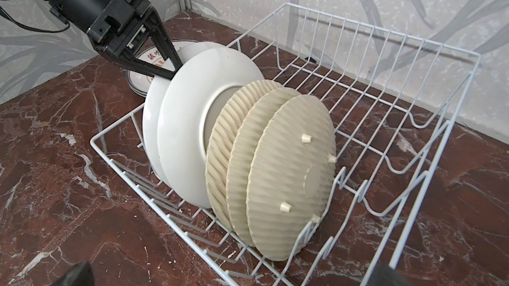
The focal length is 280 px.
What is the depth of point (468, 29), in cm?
43.9
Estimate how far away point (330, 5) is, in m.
0.579
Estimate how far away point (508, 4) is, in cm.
39.3
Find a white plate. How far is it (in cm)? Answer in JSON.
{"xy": [211, 77], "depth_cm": 33.5}
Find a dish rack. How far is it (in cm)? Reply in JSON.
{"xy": [390, 81], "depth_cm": 56.0}
